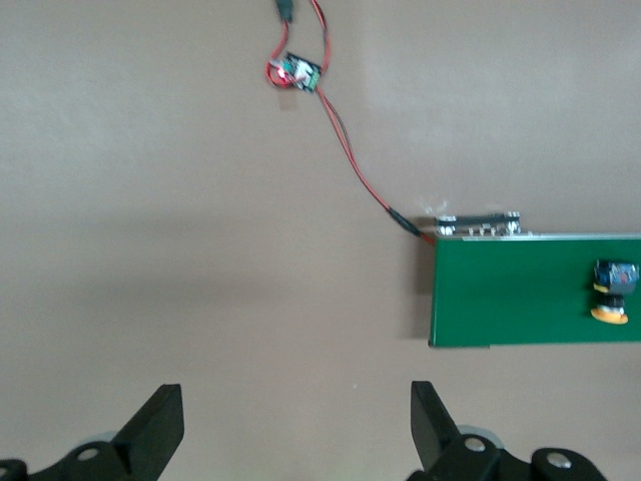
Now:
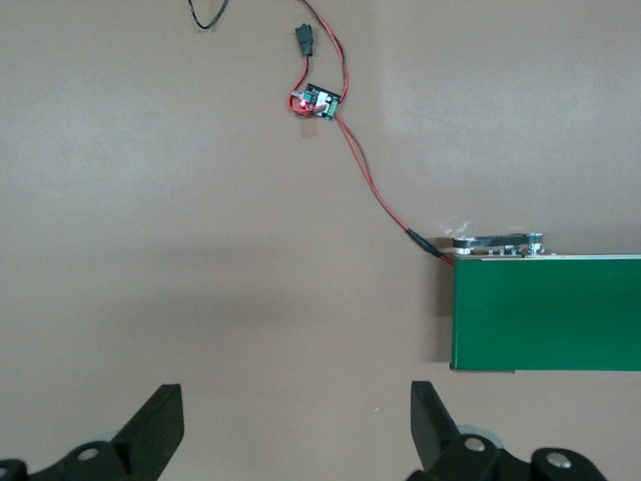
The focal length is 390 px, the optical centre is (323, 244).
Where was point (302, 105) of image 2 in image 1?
[281, 76]
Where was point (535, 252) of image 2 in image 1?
[512, 231]
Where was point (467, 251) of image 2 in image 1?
[448, 231]
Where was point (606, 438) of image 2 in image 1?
[565, 404]
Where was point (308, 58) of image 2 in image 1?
[288, 24]
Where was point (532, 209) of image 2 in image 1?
[509, 189]
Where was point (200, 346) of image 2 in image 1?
[173, 329]
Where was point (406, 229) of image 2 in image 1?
[386, 208]
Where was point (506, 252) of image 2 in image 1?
[485, 231]
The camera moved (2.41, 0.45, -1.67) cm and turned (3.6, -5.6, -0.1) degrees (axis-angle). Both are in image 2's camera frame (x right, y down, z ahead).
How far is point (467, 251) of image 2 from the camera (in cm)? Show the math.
Match in image 1: (448, 231)
Lens distortion: small
With the camera's turn undone = (448, 231) rotated by (-3.6, 5.6, 0.1) degrees = (492, 256)
Parallax in x = 492 − 467 = 25 px
Pixels from centre = 492 − 323 = 169 px
Depth = (focal length × move right − pixels from centre × move ahead) / parallax = (390 × 2.41 − 169 × (-1.67)) / 25 = (939.9 − (-282.23)) / 25 = 1222.13 / 25 = 48.9 cm
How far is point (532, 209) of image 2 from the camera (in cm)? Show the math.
Match in image 1: (509, 189)
Lens distortion: small
With the camera's turn undone = (509, 189) rotated by (-3.6, 5.6, 0.1) degrees = (557, 212)
Parallax in x = 557 − 532 = 25 px
Pixels from centre = 557 − 323 = 234 px
Depth = (focal length × move right − pixels from centre × move ahead) / parallax = (390 × 2.41 − 234 × (-1.67)) / 25 = (939.9 − (-390.78)) / 25 = 1330.68 / 25 = 53.2 cm
